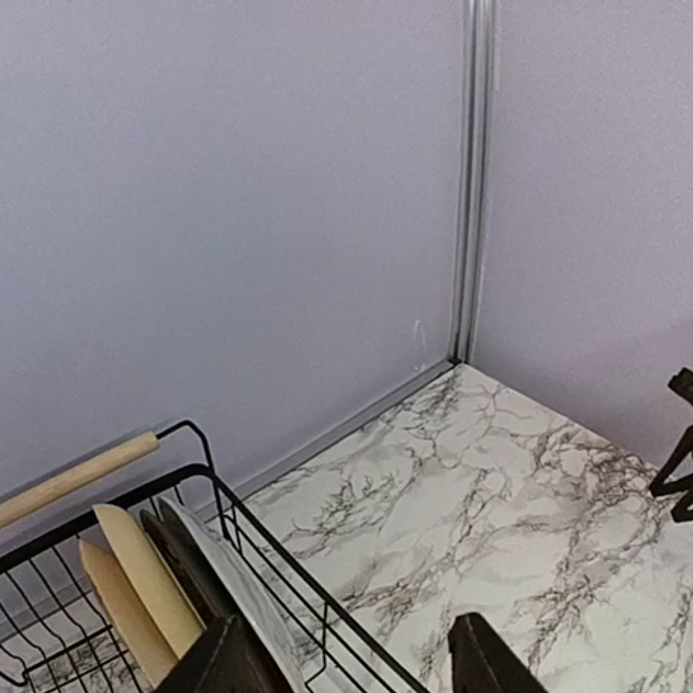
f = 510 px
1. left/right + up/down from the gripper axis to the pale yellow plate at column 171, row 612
left 113 mm, then down 175 mm
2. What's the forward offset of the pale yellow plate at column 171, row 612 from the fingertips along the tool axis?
~143 mm
